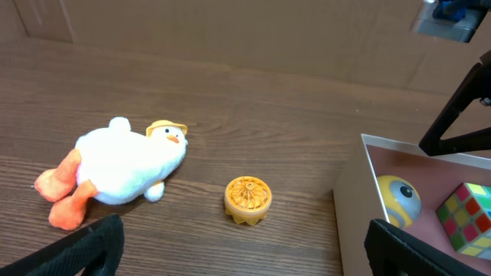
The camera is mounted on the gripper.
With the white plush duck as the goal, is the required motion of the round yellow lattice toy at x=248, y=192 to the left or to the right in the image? Left.
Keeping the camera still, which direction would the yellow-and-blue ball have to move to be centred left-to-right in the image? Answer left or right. Left.
